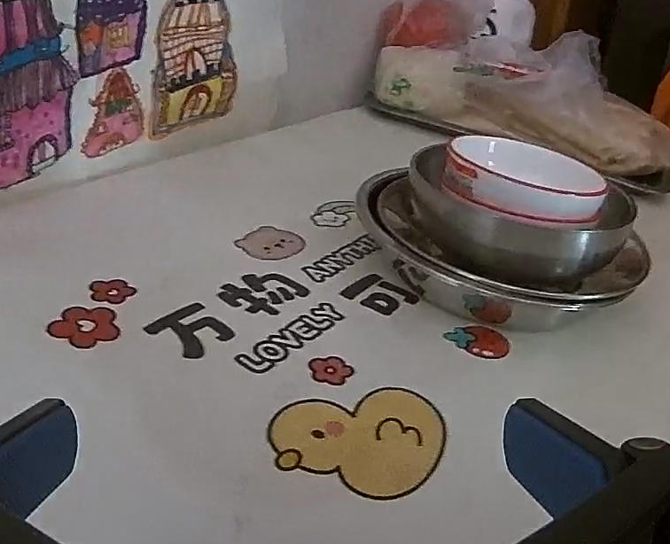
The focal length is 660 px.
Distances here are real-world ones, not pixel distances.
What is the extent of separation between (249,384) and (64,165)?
21.5 centimetres

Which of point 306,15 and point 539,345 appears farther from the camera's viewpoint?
point 306,15

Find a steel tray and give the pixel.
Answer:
(505, 127)

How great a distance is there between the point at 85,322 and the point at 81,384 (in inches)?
1.68

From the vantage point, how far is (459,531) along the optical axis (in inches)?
8.22

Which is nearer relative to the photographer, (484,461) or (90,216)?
(484,461)

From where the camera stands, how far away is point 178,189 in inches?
16.19

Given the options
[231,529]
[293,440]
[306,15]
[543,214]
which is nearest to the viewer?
[231,529]

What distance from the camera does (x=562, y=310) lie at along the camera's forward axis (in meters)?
0.313

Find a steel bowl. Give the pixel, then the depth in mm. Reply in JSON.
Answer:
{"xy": [522, 242], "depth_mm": 306}

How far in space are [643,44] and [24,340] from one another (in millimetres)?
938

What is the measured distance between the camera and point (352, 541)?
199mm

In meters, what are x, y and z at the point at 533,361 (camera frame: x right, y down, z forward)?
(0.094, 0.042, 0.303)

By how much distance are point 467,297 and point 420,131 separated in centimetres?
31.6

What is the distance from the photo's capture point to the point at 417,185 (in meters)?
0.329

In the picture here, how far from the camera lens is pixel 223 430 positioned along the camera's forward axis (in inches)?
9.20

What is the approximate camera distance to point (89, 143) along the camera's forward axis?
0.392 m

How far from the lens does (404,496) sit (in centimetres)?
22.0

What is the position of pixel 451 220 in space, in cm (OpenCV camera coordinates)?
(5.6, -2.5, 31.5)
